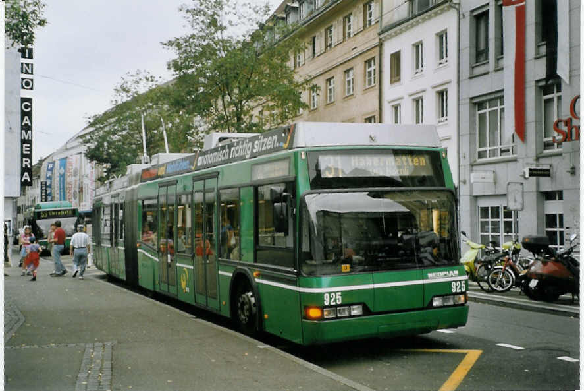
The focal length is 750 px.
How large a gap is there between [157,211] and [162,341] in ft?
19.1

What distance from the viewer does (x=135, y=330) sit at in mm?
10641

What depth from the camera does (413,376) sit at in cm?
781

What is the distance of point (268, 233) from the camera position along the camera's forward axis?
30.3ft

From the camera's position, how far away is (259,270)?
9578 mm

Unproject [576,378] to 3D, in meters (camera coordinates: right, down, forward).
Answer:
(2.89, 1.85, 7.62)

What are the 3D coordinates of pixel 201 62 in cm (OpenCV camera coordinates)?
(-394, -577, 3256)

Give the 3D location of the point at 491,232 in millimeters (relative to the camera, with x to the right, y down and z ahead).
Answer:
(6991, 1292, 26297)

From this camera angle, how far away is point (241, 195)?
10.2m

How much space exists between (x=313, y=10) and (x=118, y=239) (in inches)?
1024

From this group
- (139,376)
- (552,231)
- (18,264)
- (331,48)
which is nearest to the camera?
(139,376)

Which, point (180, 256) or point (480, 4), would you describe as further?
point (480, 4)

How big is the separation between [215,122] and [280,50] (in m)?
4.52

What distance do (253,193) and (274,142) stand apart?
87cm

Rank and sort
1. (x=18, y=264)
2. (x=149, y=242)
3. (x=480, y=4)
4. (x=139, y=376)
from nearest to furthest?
(x=139, y=376) < (x=149, y=242) < (x=480, y=4) < (x=18, y=264)

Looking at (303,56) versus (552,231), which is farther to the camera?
(303,56)

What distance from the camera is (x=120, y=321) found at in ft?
38.0

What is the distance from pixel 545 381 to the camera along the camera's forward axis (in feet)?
24.5

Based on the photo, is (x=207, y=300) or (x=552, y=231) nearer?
(x=207, y=300)

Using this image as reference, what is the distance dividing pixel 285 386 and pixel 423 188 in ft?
10.1

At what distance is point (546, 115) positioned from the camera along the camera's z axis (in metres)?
22.8

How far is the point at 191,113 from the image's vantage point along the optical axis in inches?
1319

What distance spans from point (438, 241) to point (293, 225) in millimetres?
1749
